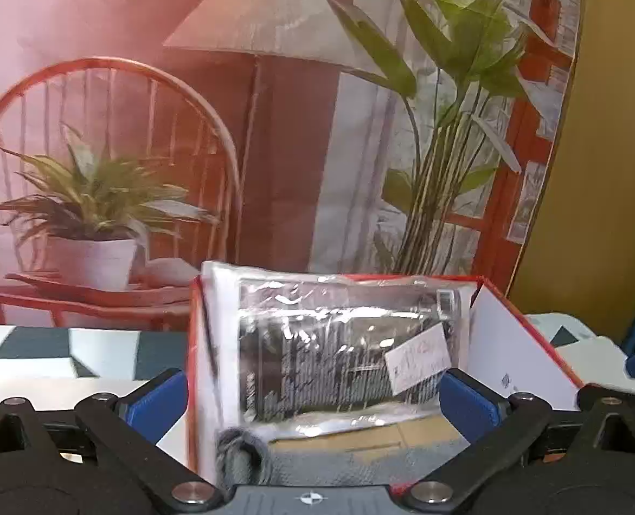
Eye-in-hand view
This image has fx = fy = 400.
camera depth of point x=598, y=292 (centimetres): 60.8
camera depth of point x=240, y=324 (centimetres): 31.2
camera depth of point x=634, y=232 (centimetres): 54.2
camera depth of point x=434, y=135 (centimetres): 52.7
